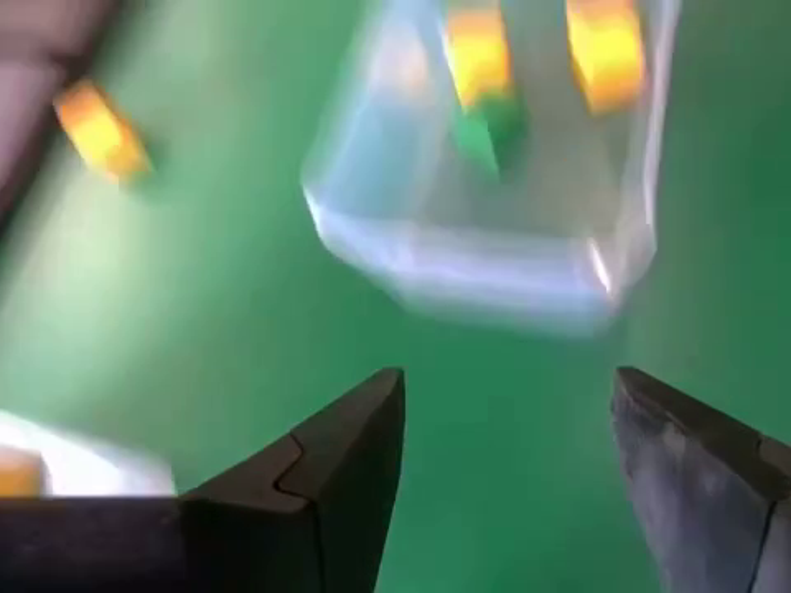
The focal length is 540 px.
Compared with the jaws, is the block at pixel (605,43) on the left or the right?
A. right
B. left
A.
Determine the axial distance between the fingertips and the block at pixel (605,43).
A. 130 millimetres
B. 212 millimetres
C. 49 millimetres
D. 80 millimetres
B.
